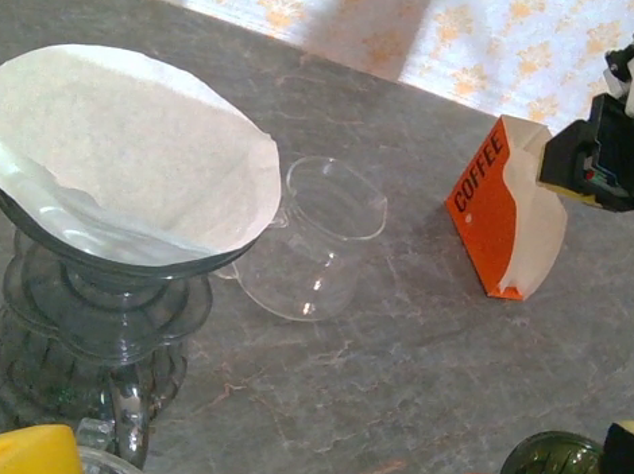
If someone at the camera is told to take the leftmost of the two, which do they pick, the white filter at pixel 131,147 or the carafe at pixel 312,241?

the white filter

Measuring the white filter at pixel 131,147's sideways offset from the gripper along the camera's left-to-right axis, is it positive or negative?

negative

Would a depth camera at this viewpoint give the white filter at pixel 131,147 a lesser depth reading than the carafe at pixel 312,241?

yes

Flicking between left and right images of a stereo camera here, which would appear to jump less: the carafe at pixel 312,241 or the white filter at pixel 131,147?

the carafe

